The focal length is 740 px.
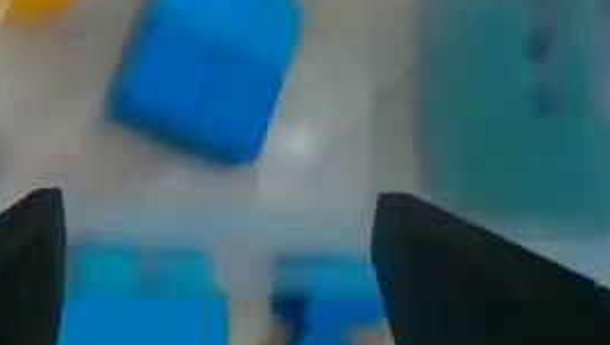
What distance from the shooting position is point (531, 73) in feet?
1.040

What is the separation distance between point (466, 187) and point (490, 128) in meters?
0.035

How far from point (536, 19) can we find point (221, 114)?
13.3cm

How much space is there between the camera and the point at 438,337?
0.094 m

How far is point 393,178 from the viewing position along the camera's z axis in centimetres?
38.5

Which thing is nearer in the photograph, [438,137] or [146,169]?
[146,169]

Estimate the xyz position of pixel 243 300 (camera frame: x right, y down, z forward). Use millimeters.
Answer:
(-29, 57, 336)

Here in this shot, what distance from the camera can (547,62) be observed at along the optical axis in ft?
1.011

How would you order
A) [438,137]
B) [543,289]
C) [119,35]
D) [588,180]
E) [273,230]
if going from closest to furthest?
[543,289], [588,180], [119,35], [273,230], [438,137]

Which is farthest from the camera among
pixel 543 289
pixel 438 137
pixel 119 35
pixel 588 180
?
pixel 438 137

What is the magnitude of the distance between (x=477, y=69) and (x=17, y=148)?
0.690 ft

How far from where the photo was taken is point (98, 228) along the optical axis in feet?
0.992

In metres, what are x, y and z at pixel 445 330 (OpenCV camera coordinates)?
(0.016, 0.018, 0.092)

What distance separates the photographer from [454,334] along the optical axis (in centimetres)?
9.0

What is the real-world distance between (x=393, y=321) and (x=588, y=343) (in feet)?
0.126

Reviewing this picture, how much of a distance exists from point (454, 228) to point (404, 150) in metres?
0.295

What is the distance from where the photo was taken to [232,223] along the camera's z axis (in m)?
0.338

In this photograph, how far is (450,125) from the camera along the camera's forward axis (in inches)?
14.90

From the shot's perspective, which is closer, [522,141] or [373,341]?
[522,141]

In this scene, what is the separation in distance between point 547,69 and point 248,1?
0.399ft

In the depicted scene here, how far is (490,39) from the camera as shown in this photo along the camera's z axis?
0.346 metres

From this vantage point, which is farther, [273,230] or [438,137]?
[438,137]

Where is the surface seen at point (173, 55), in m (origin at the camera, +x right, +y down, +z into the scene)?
(-0.053, -0.047, 0.292)
